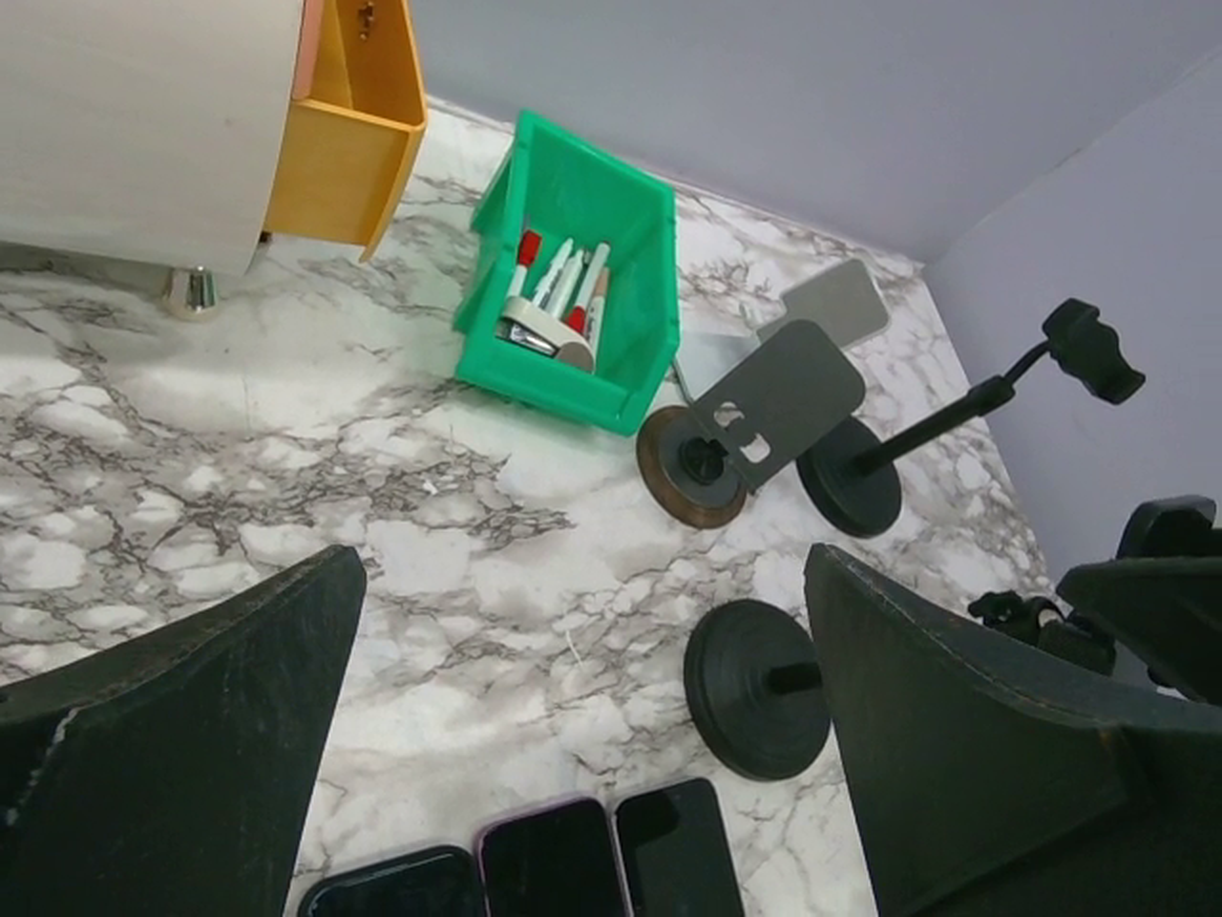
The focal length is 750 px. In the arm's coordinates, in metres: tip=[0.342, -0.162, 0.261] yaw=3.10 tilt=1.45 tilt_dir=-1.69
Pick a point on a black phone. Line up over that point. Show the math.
Black phone: pixel (430, 883)
Where the gripper would land: (302, 763)
Gap right in the image ≈ 0.062 m
Gap up in the image ≈ -0.044 m
Image right, in the arm's axes = (cos(yaw), sin(yaw)) = (cos(3.10), sin(3.10)) = (-0.999, 0.042)
Image up, in the arm's axes = (-sin(yaw), cos(yaw)) = (-0.042, -0.999)
Move = gap right · image right + gap up · image up = 0.062 · (-0.999, 0.042) + (-0.044) · (-0.042, -0.999) = (-0.060, 0.047) m
New position = tip + move = (0.342, -0.162) + (-0.060, 0.047) = (0.282, -0.115) m
Length of the move = √((-0.060)² + 0.047²) = 0.076 m
Already lined up (within 0.02 m)? 0.076 ≥ 0.02, so no
